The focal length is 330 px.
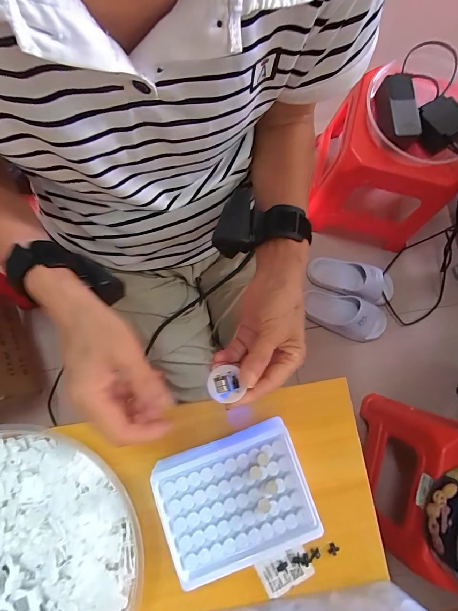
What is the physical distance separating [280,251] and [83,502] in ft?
0.960

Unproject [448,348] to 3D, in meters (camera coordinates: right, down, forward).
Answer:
(0.601, 0.116, 0.902)

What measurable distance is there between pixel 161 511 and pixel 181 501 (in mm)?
19

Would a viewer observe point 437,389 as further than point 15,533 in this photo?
Yes

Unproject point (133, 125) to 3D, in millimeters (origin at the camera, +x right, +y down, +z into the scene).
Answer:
(-73, -137, 251)

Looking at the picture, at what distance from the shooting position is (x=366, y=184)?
675 mm

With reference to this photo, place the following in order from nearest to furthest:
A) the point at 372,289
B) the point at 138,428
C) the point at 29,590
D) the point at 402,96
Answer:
1. the point at 138,428
2. the point at 29,590
3. the point at 402,96
4. the point at 372,289

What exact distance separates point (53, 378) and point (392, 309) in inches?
34.76

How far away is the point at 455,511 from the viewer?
1.656 feet

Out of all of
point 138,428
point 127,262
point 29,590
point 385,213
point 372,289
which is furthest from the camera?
point 385,213

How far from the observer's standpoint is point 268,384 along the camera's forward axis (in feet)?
0.927

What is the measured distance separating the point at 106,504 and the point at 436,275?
89.5 centimetres

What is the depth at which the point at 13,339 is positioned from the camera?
0.781m

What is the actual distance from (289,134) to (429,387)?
80.0cm

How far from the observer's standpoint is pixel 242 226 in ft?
1.055

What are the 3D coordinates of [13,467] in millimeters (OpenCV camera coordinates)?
(-204, 153, 311)

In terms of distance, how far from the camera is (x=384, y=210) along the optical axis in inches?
37.24

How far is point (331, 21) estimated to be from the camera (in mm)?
234

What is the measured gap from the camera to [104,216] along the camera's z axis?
35.0 cm

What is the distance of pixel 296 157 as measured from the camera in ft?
1.114

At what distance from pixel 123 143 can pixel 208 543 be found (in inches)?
13.52

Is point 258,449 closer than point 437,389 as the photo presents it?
Yes
